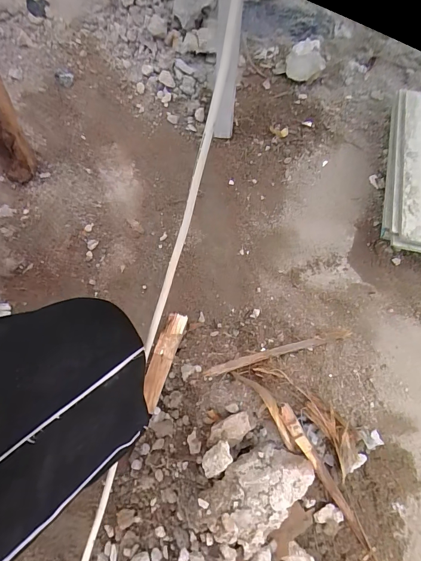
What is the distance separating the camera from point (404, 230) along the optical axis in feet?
1.69

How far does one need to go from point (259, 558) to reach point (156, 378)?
253 millimetres

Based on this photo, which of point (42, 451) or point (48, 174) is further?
point (48, 174)

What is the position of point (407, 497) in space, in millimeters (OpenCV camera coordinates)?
(267, 294, 465)

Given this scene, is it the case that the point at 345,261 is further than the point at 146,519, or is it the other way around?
the point at 345,261

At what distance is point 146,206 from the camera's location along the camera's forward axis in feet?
2.06

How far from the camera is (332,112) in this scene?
2.252 feet

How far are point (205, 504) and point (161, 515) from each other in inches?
3.43

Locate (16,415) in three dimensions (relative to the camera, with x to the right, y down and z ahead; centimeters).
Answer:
(-13.6, 9.5, 24.0)

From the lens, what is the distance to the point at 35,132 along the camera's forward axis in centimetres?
68.5

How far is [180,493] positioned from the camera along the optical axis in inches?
16.93

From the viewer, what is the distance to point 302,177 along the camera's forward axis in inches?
25.42

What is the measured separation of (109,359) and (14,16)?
2.850ft

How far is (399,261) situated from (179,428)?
1.474 feet

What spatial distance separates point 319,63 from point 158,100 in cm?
33.8

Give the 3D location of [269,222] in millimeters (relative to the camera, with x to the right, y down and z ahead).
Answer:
(106, -104, 615)

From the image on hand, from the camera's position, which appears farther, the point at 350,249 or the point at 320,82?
the point at 320,82

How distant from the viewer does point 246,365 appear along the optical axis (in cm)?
47.0

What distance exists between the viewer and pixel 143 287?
584mm

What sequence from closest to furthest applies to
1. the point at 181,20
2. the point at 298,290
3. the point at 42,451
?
1. the point at 42,451
2. the point at 298,290
3. the point at 181,20

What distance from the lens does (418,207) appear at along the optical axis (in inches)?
20.74

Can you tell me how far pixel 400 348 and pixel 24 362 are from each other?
1.735 feet

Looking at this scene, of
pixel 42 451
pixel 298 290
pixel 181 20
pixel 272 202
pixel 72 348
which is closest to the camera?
pixel 42 451
